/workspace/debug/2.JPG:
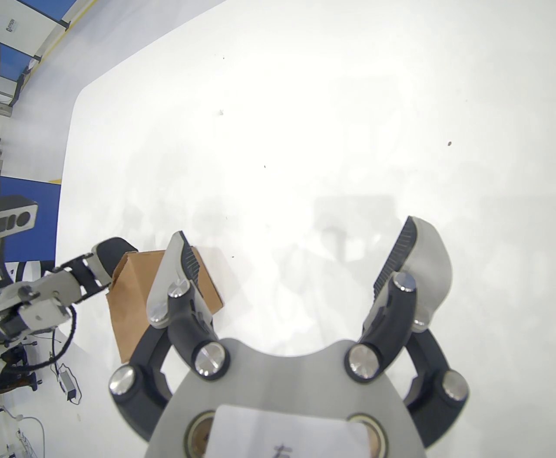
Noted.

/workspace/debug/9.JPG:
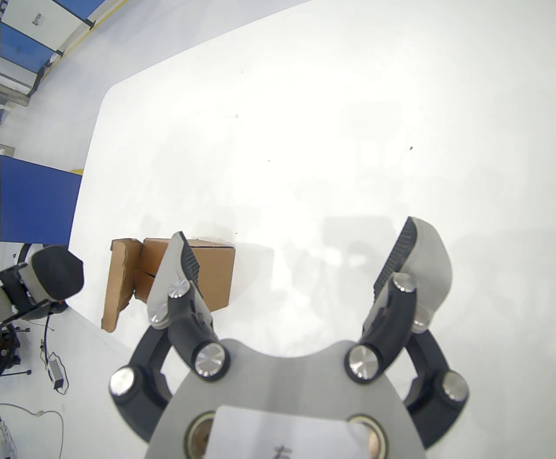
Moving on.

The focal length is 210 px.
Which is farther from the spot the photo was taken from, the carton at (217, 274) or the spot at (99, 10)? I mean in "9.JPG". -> The spot at (99, 10).
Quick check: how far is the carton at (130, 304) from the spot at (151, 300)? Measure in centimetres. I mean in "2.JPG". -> 15.9 centimeters.
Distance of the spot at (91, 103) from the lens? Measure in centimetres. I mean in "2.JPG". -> 43.4 centimeters.
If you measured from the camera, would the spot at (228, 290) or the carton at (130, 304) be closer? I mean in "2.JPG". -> The carton at (130, 304).
